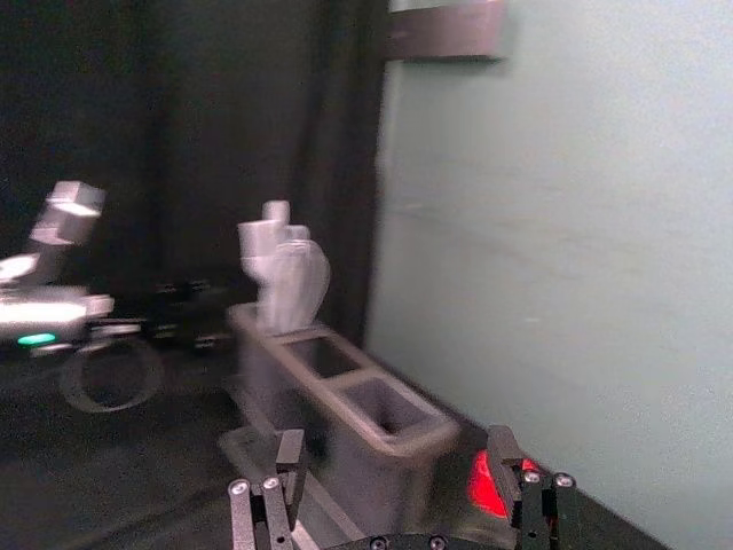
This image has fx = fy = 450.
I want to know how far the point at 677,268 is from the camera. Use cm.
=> 64.4 cm
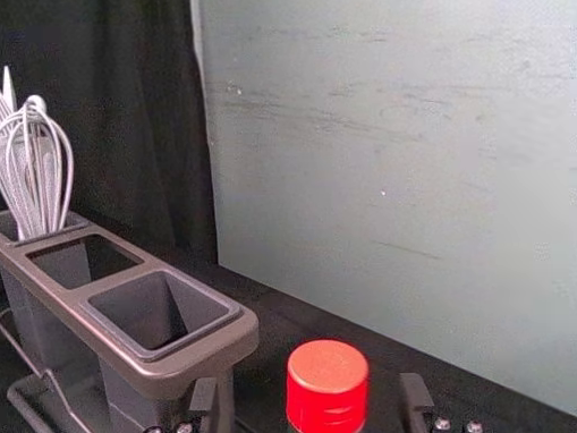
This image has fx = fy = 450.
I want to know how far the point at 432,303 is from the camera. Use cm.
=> 76.7 cm
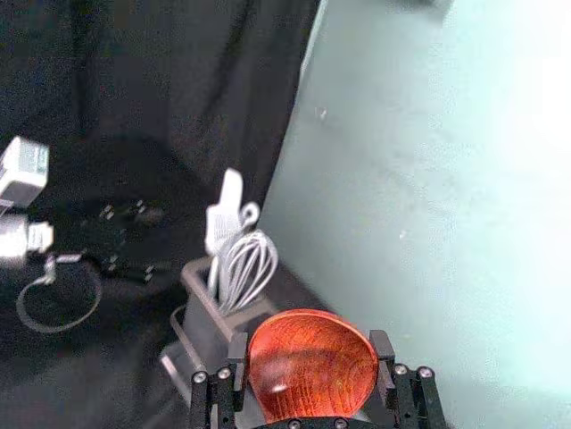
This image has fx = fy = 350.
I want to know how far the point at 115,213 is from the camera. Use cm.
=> 44.2 cm
